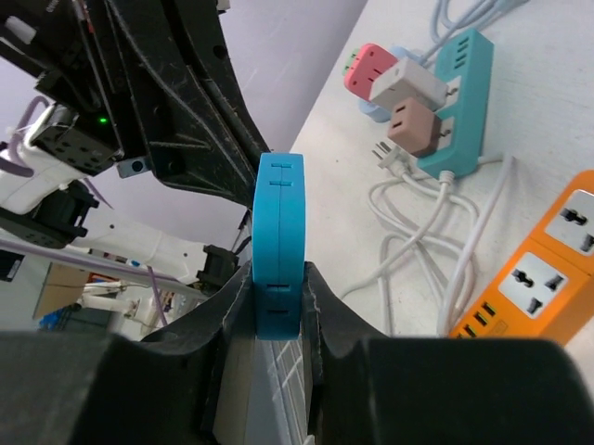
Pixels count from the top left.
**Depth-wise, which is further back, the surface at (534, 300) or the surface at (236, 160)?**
The surface at (534, 300).

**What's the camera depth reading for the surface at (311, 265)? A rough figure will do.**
138 mm.

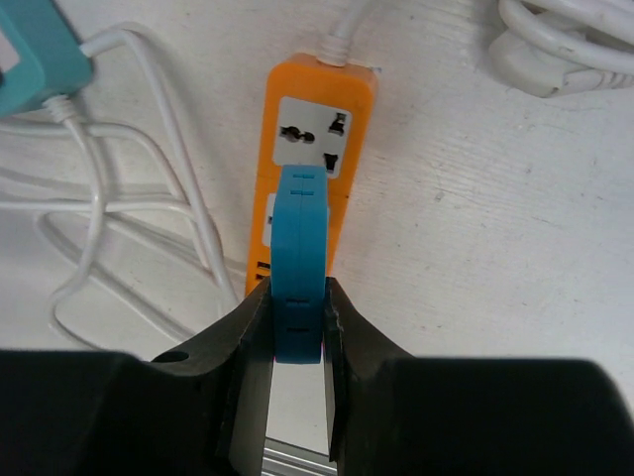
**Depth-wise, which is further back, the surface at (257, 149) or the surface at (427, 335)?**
The surface at (427, 335).

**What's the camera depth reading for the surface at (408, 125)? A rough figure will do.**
202 mm.

